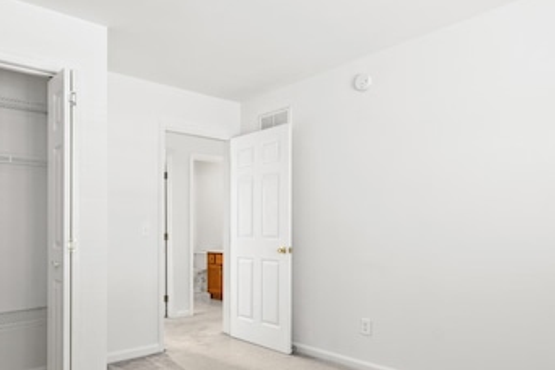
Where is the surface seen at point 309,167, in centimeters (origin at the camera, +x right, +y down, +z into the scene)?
(28, -16, 439)

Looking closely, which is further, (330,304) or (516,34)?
(330,304)

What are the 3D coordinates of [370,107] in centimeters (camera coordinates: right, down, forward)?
(77, -65, 393)

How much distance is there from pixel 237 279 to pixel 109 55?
2.61 m

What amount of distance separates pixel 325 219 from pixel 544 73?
1.99 metres

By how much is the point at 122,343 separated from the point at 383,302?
239cm

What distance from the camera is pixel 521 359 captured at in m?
3.00

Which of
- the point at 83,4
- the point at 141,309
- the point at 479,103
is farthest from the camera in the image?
the point at 141,309

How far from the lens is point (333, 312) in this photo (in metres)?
4.06

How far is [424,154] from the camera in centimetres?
357

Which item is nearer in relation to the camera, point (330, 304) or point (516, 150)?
point (516, 150)

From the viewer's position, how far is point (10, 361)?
3145mm

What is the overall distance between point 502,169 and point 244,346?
2827mm

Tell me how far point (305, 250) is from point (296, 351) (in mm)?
1009

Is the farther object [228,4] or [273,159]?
[273,159]

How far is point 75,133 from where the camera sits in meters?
2.66

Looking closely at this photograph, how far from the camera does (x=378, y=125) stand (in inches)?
152

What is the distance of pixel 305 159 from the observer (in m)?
4.42

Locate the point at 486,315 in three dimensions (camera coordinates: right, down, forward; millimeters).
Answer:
(1417, 916, 3170)

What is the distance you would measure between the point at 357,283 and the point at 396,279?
38 cm

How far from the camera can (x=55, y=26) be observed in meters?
2.88

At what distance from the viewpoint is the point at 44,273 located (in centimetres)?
340

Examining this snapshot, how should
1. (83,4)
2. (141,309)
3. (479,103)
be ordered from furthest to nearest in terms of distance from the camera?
(141,309)
(479,103)
(83,4)
